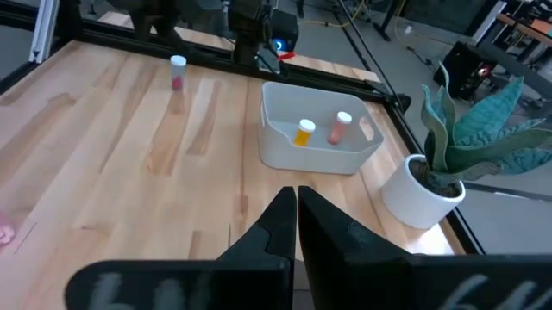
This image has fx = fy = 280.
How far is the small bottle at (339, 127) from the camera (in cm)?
52.7
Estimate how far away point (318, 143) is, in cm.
52.7
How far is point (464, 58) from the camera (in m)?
3.05
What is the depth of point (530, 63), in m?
3.25
